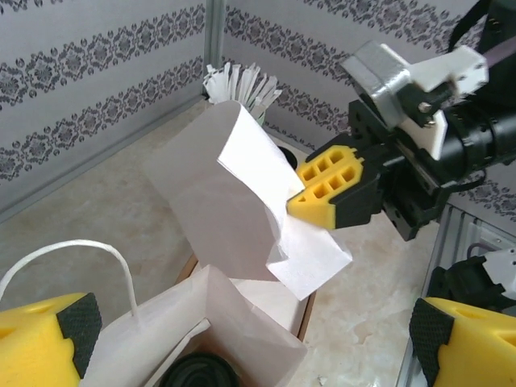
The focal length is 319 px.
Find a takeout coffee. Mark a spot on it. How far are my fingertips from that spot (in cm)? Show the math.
Where the fingertips would meet: pixel (255, 312), depth ≈ 9.4 cm
Takeout coffee: pixel (197, 373), depth ≈ 35.0 cm
Forward = object depth − fingertip depth = 35.0 − 9.4 = 25.6 cm
Right of the fingertips ≈ -6.2 cm
Down from the fingertips ≈ 16.3 cm
Total distance = √(forward² + right² + down²) = √(25.6² + (-6.2)² + 16.3²) = 31.0 cm
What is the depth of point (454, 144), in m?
0.225
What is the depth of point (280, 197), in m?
0.221
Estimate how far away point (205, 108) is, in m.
0.896
